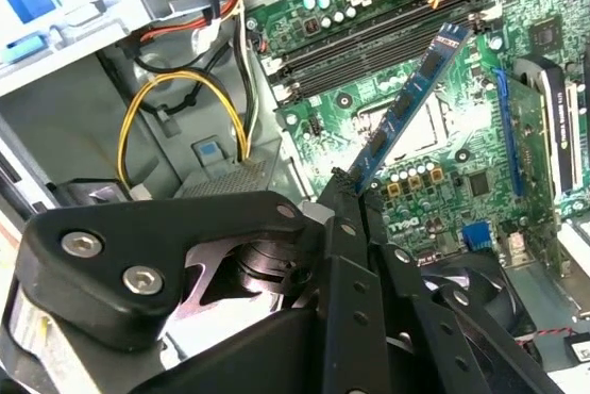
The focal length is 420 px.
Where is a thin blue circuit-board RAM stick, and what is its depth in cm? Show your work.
Pixel: (407, 99)
Opposite edges: (355, 179), (459, 25)
Apparent span = sqrt((459 - 355)**2 + (179 - 25)**2) = 186 px
Real span ~ 6.3 cm
Distance = focal length * real span / apparent span = 420 * 6.3 / 186 = 14.2 cm
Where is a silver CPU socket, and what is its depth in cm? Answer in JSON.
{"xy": [438, 112], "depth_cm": 31.6}
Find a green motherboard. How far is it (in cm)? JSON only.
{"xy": [478, 148], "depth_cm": 33.6}
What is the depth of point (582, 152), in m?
0.330
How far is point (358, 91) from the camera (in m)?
0.316
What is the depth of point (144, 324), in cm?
6.9
